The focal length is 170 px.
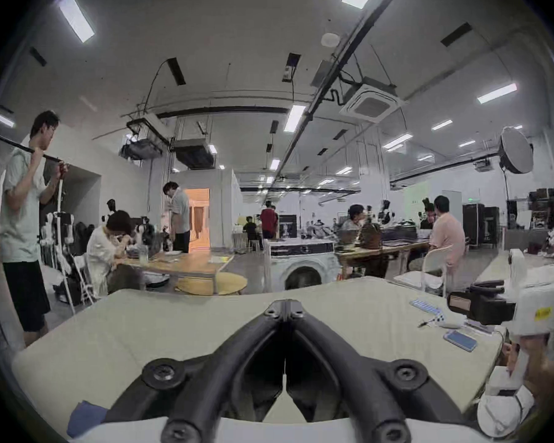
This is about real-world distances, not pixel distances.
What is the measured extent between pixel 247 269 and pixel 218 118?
18.872 feet

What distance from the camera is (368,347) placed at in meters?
0.458

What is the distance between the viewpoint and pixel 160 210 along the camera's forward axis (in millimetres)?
5085

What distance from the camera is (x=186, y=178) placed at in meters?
5.864

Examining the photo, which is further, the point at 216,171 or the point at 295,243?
the point at 216,171

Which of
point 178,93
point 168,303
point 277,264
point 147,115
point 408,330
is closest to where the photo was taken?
point 408,330

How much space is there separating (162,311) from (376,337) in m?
1.016

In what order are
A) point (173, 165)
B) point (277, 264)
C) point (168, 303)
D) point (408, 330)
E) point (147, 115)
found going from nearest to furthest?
point (408, 330)
point (168, 303)
point (277, 264)
point (147, 115)
point (173, 165)

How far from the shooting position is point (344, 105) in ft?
9.366

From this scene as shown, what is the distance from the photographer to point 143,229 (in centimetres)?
234.3

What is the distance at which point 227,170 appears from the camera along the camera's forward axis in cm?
626.4

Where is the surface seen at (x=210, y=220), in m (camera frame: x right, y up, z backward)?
(-2.402, 0.054, -6.048)

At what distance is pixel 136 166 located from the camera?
4.388 meters

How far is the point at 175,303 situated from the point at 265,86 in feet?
19.184

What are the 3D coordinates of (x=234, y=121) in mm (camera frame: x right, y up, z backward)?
(-1719, 4012, -6193)

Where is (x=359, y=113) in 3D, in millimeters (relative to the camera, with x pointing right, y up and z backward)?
(1695, 2263, -2937)

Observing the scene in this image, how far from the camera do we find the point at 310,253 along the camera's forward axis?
4.871ft

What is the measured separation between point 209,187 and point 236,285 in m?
5.182

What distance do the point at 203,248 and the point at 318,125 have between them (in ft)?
22.215

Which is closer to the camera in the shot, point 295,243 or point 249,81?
point 295,243

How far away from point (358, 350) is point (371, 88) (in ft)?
11.459

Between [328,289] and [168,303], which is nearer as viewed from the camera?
[168,303]

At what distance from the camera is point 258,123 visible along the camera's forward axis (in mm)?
6468
